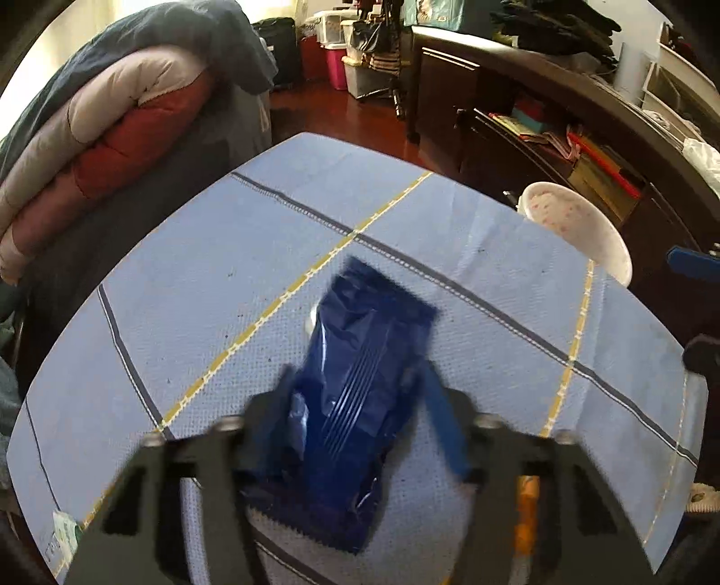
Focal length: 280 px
How far apart are the blue wrapper @ (360, 405) and the surface at (163, 407) in real space, point to point in cm? Roughly is fine.
Answer: Roughly 11 cm in a straight line.
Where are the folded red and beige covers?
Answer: They are piled next to the table, on the left.
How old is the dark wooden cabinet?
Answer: The photo can't show how old the cabinet is.
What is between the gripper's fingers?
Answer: a shiny dark blue packet
What's the range from the camera to the surface at (428, 68) in cm? Roughly is fine.
Answer: That's 81 cm.
